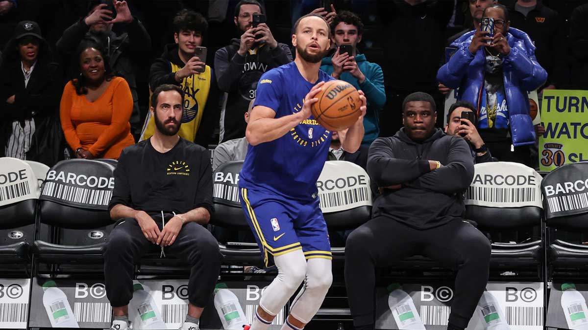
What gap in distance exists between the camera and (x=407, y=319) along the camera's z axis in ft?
40.6

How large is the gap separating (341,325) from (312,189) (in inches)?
77.2

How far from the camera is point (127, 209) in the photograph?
42.0 feet

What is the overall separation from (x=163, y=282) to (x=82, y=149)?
3.39 m

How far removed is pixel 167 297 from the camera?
1263 cm

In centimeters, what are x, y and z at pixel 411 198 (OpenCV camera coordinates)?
(91, 26, 1252)

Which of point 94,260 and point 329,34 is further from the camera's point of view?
point 94,260

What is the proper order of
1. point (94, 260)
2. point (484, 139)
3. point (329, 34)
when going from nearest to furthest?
point (329, 34)
point (94, 260)
point (484, 139)

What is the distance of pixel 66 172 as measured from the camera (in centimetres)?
1386

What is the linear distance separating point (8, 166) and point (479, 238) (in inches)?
168

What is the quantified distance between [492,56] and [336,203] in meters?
2.79

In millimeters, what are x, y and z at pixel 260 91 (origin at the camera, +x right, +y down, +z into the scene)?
(-214, -473, 10398)

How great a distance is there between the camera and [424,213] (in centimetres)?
1234

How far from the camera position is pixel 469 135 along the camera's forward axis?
13.9 m

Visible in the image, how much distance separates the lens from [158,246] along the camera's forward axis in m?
12.7

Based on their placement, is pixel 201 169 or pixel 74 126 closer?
pixel 201 169

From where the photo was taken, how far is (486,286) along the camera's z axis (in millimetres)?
12555

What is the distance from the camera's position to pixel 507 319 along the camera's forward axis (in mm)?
12398

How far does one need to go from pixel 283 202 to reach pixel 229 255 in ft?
7.45

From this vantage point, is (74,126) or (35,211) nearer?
(35,211)

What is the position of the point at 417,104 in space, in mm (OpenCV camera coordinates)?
(998, -488, 13180)

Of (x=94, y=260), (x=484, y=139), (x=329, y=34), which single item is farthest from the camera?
(x=484, y=139)

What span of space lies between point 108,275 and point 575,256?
11.5 feet
